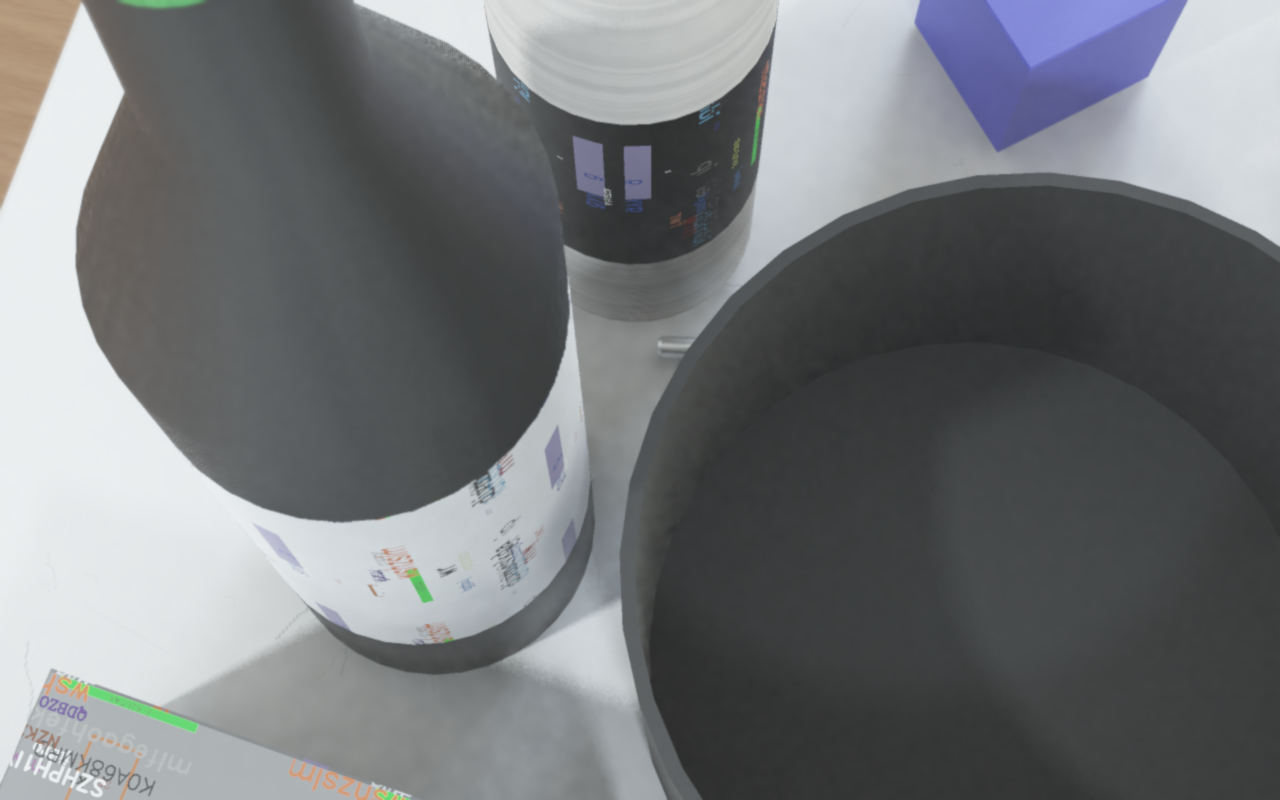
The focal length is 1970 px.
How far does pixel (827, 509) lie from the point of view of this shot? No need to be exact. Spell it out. Forty-eight centimetres
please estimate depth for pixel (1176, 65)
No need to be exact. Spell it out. Fifty-two centimetres
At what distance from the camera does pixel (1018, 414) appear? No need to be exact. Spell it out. Forty-nine centimetres
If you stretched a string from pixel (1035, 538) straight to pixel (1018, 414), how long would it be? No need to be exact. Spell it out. Three centimetres
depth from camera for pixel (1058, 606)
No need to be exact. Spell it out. Forty-seven centimetres
